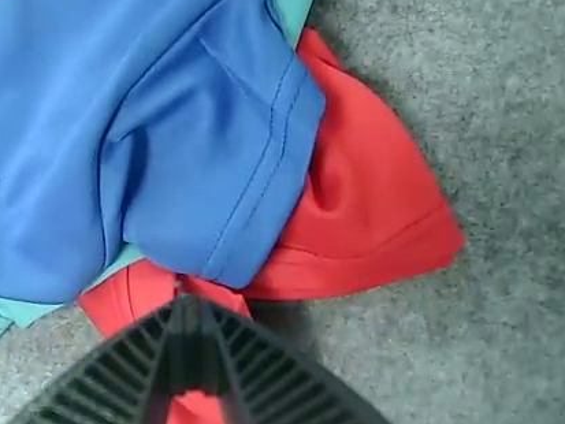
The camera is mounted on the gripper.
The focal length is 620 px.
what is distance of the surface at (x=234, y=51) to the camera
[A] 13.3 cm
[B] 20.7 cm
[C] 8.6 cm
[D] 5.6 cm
B

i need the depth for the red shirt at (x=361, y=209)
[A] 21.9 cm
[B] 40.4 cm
A

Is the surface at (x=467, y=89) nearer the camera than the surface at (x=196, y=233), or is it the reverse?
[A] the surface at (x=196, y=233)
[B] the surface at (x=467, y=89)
A

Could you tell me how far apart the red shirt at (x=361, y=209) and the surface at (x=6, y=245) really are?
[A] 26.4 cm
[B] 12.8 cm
B

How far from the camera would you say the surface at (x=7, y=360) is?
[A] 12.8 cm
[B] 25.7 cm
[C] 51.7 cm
B

